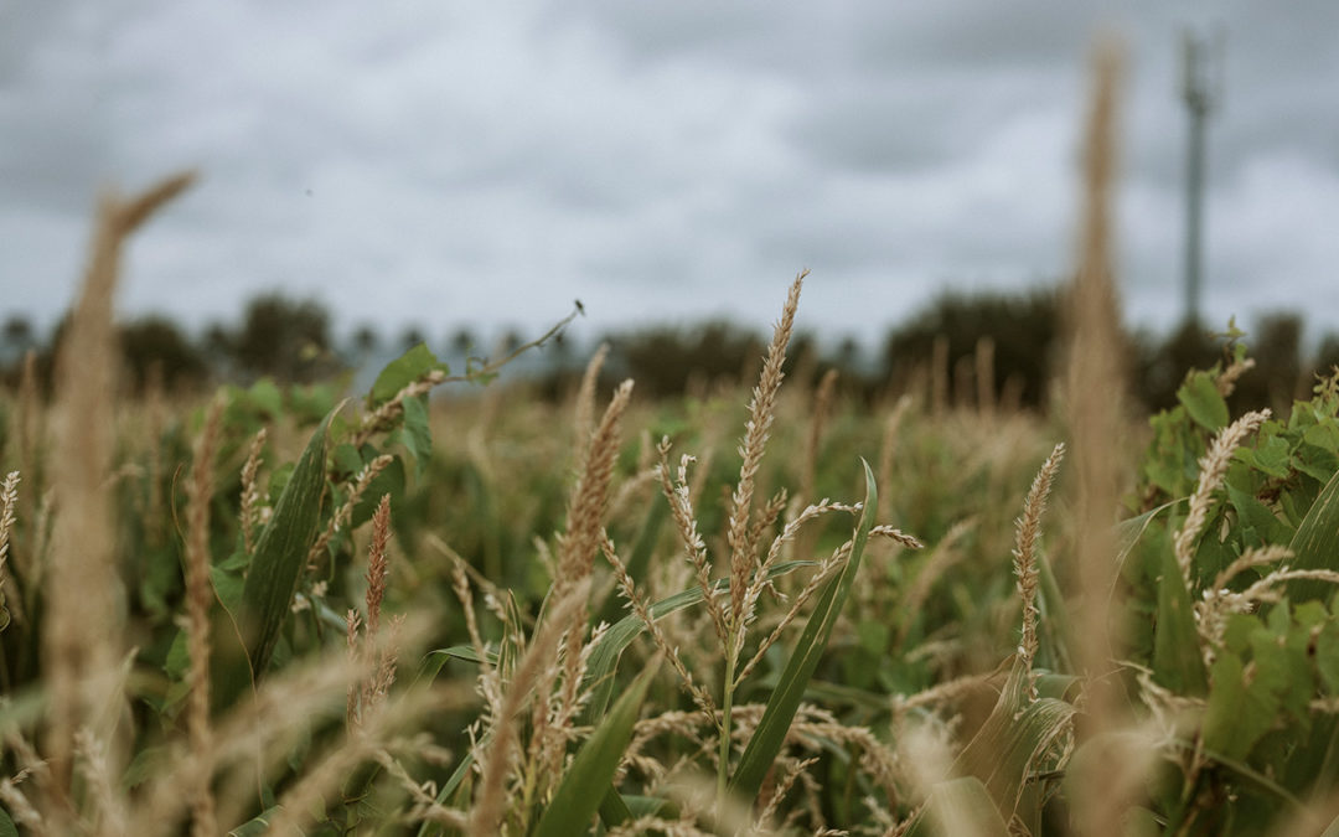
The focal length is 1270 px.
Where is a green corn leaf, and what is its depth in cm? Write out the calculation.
Position in the image: (802, 660)
Edges: (740, 797), (872, 473)
Size in pixels = sqrt((872 - 740)^2 + (797 - 473)^2) = 350 px
Physical size: about 25.2 cm
Depth = focal length * physical size / size in pixels = 1270 * 25.2 / 350 = 91.4 cm
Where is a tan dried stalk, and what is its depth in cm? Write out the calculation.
Position in the image: (86, 501)
Edges: (60, 827), (113, 196)
Size in pixels = sqrt((113 - 60)^2 + (827 - 196)^2) = 633 px
Physical size: about 26.7 cm
Depth = focal length * physical size / size in pixels = 1270 * 26.7 / 633 = 53.6 cm
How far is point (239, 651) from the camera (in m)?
1.033
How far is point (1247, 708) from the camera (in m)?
0.732
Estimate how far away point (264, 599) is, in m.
1.055
